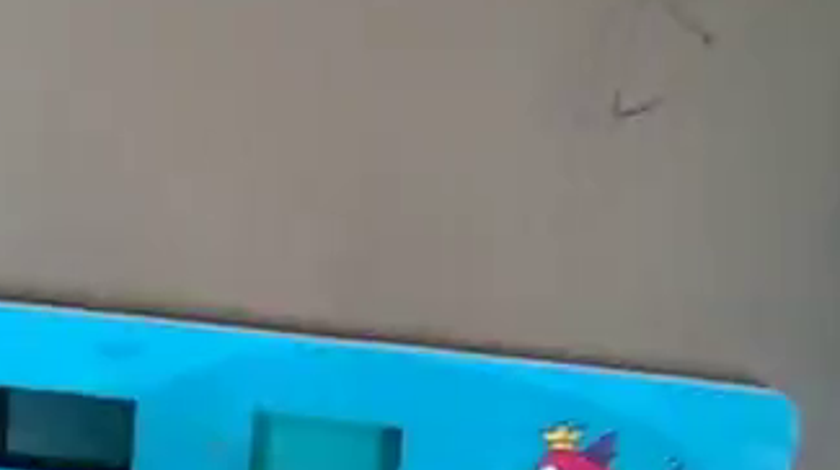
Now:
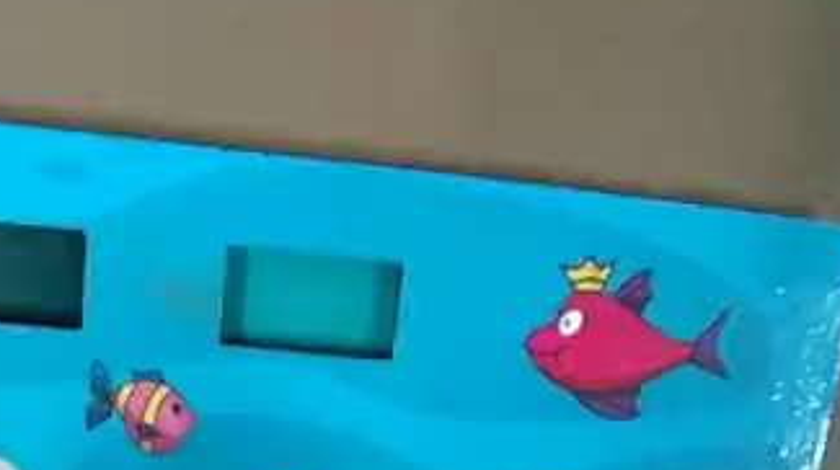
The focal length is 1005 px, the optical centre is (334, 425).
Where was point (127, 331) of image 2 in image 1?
out of view
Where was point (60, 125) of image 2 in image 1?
[114, 311]
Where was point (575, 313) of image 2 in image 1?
[550, 468]
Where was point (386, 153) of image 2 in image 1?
[389, 333]
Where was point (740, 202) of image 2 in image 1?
[694, 373]
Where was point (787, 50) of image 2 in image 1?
[734, 246]
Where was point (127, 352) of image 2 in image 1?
out of view
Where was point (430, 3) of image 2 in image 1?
[428, 210]
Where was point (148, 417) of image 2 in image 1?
out of view
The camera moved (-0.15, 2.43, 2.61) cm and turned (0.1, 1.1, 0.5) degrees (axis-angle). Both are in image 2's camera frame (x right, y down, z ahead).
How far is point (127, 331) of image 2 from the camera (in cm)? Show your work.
In image 1: out of view, so can't triangulate
Depth ≈ 14.7 cm
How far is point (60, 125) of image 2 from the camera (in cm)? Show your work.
In image 1: (114, 311)
Lens distortion: small
Corrected for the turn = (114, 311) rotated by (-0.1, -1.1, -0.5) degrees = (93, 314)
Parallax in y = 314 − 125 = 189 px
Pixels from centre = 314 − 425 = -111 px
Depth = (focal length × move down − pixels from centre × move ahead) / parallax = (1005 × 2.43 − (-111) × 2.61) / 189 = (2442.15 − (-289.71)) / 189 = 2731.86 / 189 = 14.5 cm
